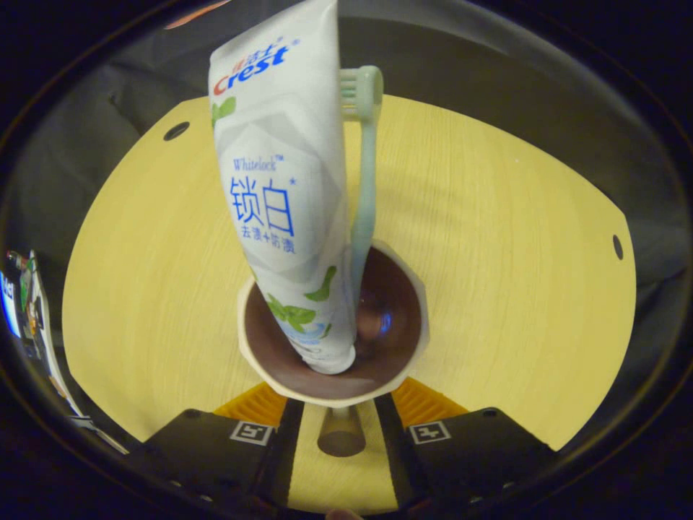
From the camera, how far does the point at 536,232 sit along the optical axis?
0.757ft

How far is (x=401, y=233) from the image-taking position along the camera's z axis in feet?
0.730

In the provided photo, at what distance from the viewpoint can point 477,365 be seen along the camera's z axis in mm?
190

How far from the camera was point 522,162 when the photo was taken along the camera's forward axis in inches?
10.31

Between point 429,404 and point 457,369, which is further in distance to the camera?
point 457,369

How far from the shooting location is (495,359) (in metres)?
0.192

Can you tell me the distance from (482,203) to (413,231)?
0.108 m

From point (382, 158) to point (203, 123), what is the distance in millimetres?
313

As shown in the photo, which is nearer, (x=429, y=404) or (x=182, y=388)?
(x=429, y=404)

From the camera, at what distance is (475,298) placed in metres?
0.208

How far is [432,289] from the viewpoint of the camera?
0.688 ft

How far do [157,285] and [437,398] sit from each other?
0.962ft

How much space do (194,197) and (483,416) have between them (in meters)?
0.336

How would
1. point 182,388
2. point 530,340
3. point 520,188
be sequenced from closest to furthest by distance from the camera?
point 182,388
point 530,340
point 520,188

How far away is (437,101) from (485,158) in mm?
132

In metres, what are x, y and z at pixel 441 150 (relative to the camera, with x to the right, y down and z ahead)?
(0.126, -0.165, 0.255)

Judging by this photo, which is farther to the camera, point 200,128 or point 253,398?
point 200,128

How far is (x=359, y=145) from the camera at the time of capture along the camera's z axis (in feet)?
0.825

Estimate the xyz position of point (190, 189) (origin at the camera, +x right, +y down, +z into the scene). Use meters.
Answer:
(-0.198, -0.104, 0.232)

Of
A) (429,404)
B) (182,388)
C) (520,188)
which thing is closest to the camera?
(429,404)

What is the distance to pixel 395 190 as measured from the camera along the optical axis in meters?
0.235

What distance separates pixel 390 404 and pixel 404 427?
0.074 ft

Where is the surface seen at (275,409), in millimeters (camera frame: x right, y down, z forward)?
(-34, 81, 85)
